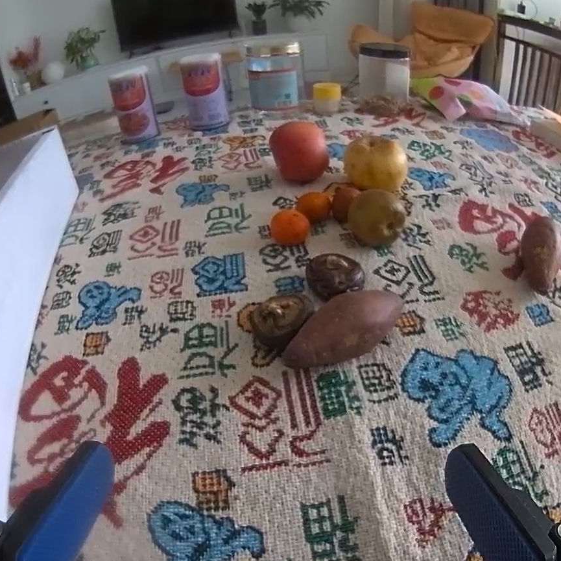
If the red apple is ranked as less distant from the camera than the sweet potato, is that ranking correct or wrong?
Wrong.

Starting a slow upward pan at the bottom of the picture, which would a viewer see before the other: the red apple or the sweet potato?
The sweet potato.

